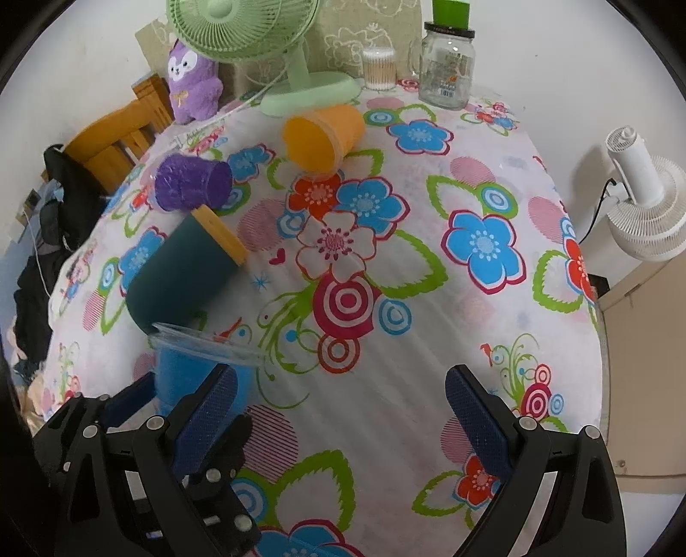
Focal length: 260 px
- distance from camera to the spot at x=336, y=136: 207 millimeters
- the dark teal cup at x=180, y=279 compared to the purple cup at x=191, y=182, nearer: the dark teal cup
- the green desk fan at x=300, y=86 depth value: 336 millimeters
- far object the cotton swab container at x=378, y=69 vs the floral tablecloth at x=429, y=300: the cotton swab container
